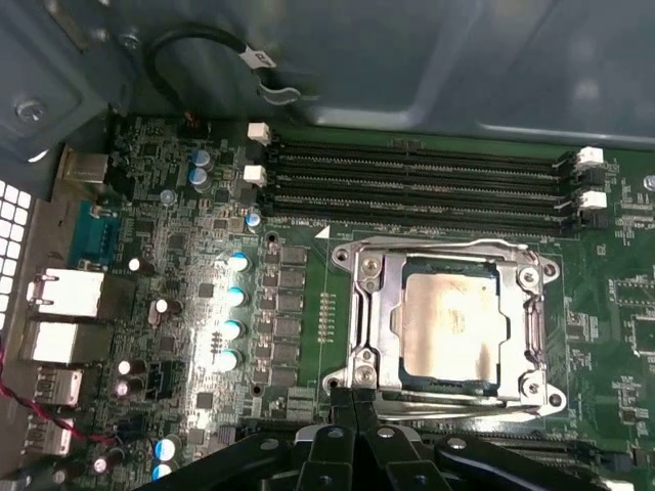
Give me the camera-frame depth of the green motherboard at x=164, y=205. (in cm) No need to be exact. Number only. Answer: 19
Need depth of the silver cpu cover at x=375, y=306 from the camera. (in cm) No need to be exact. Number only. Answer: 17
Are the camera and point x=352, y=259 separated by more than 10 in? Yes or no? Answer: No
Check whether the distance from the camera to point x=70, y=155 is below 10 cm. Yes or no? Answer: No
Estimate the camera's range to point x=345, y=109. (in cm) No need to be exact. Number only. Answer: 19
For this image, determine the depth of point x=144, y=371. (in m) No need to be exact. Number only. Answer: 0.17
